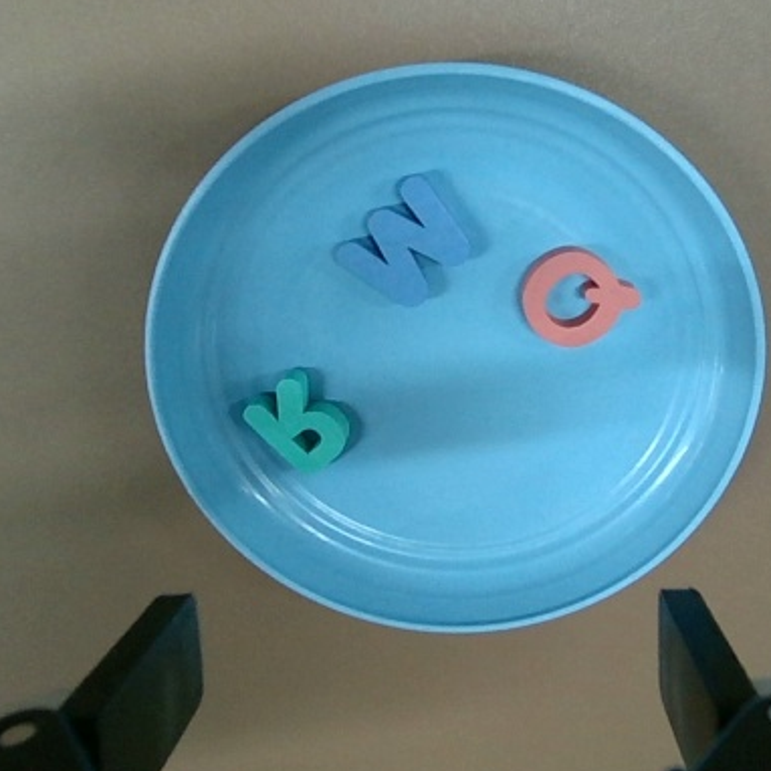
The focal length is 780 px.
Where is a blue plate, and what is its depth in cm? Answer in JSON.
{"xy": [515, 475], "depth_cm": 28.4}
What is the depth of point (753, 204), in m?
0.26
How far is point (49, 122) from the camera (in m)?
0.24
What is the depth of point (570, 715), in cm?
32.9
